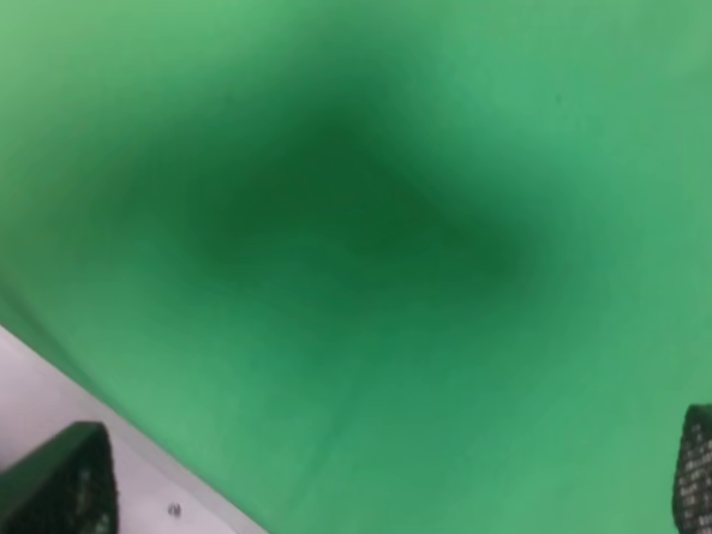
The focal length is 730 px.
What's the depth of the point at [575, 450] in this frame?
Roughly 33.1 cm from the viewpoint.
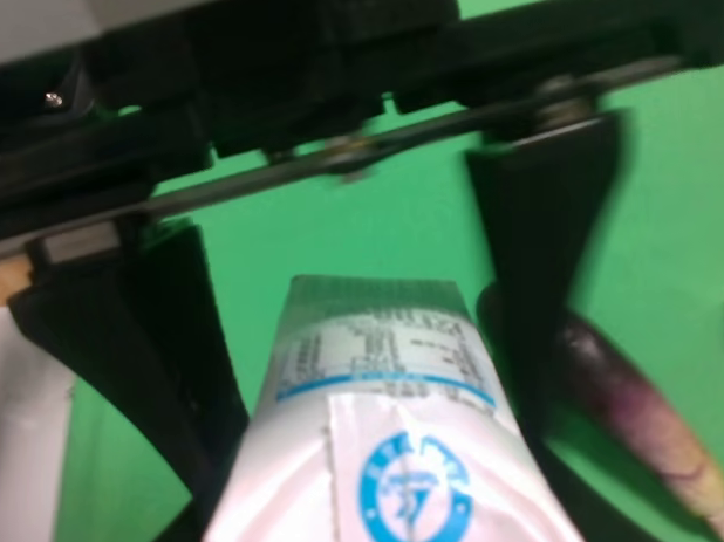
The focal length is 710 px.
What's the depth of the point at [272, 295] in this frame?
Roughly 39.3 cm from the viewpoint.
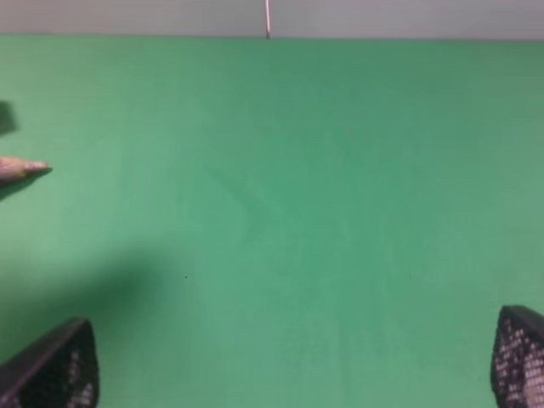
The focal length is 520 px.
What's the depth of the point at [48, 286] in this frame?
Roughly 42.9 cm from the viewpoint.
